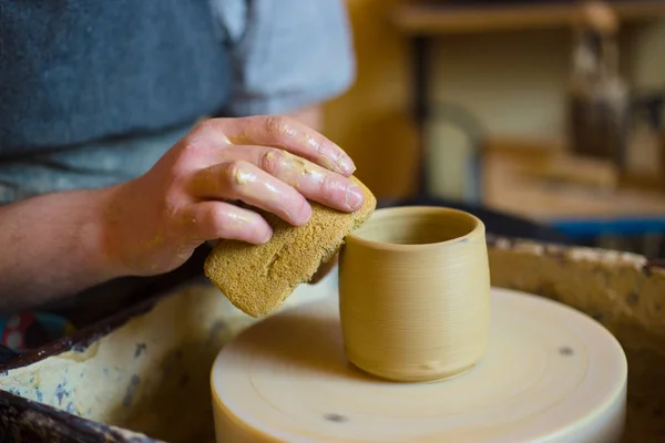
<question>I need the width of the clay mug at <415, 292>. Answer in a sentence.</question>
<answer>It measures about 9.3 centimetres.</answer>
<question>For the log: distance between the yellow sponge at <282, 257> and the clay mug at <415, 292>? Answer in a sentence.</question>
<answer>I get 8.5 centimetres.</answer>
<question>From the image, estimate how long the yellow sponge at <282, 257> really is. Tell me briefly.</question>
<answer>around 10.9 centimetres</answer>
